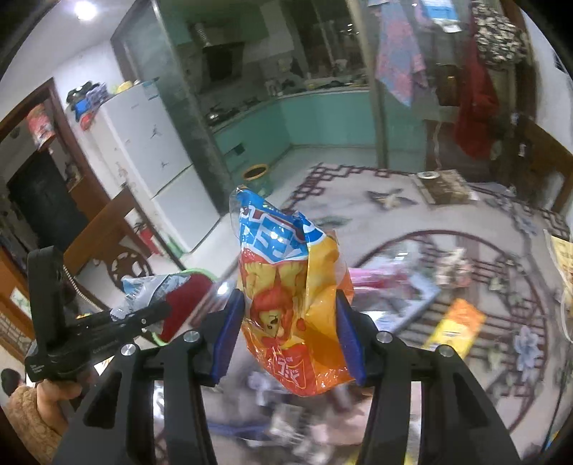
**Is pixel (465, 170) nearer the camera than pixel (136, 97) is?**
yep

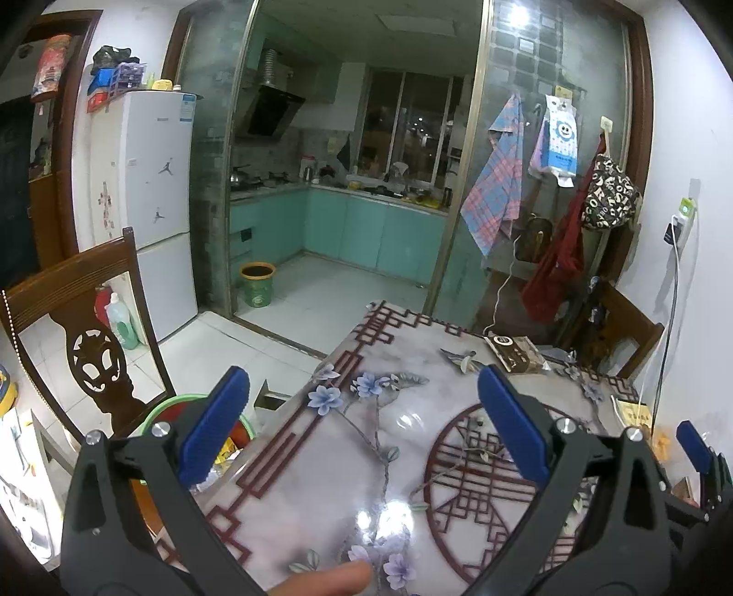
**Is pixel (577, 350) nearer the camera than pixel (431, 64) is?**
yep

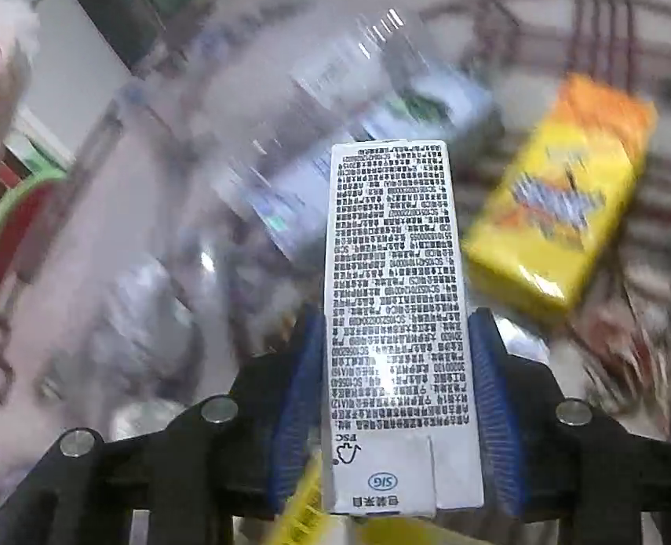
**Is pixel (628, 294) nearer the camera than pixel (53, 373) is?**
yep

